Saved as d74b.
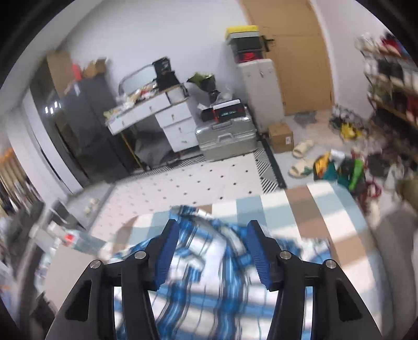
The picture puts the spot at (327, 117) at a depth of 126.5 cm.
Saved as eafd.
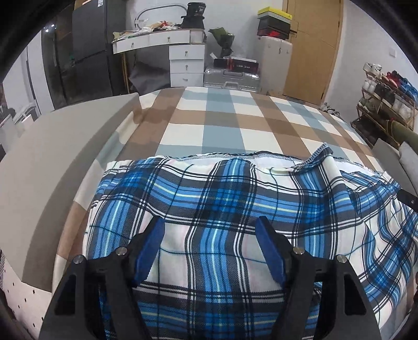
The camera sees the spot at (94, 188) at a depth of 14.0 cm.
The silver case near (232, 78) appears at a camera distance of 105.6 cm.
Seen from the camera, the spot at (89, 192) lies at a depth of 13.3 cm.
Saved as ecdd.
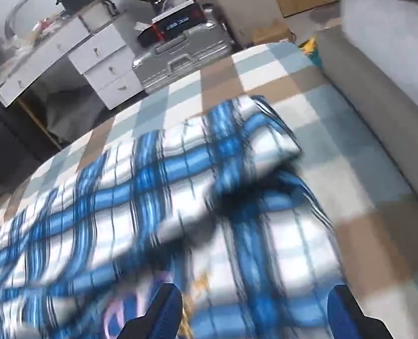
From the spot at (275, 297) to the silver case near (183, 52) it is 124.7 cm.
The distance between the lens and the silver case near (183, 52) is 126.0 cm.
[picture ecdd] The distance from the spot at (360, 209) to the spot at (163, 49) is 124.1 cm.
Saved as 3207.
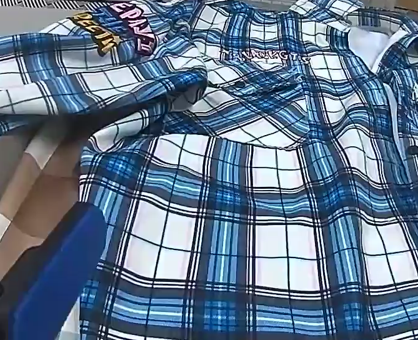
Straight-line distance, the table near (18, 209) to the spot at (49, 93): 9.4 cm.
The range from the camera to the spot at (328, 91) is 37.8 cm.
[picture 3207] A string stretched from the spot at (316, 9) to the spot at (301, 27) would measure 3.7 cm.
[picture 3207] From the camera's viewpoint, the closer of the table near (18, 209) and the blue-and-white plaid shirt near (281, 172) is the table.
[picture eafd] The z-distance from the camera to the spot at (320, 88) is 143.7 cm.
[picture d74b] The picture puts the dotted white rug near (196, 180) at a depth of 121.0 cm.
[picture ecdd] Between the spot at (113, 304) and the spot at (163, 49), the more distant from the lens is the spot at (163, 49).
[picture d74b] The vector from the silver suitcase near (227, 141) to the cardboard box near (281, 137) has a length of 38.0 cm.
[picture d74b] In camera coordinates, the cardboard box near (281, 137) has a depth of 103.3 cm.
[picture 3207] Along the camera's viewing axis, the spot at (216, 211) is 25.2 cm out.
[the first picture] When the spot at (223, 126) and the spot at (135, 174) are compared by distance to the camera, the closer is the spot at (223, 126).
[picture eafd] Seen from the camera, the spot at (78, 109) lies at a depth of 19.9 cm.
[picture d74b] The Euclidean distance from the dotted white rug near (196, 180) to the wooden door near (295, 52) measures 152.2 cm.
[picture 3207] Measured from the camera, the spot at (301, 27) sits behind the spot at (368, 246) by 25.9 cm.
